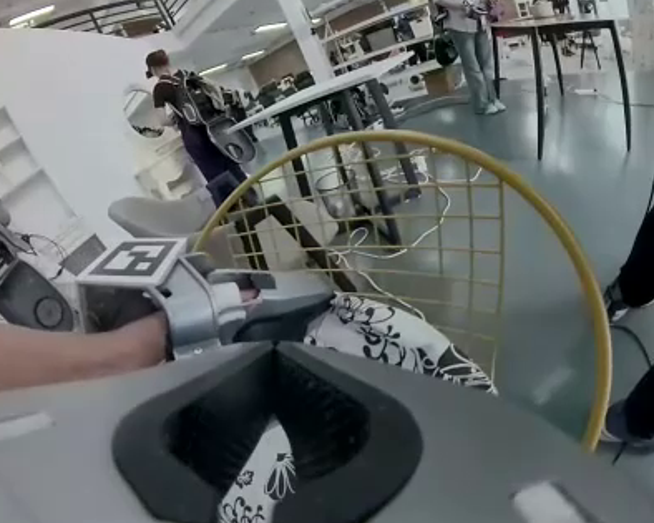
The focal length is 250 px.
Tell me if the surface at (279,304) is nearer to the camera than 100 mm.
no
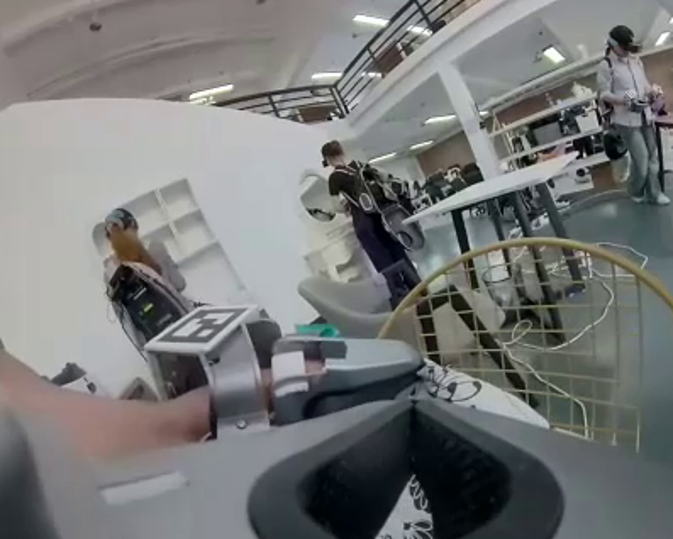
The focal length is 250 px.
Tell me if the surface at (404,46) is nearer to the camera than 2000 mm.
no
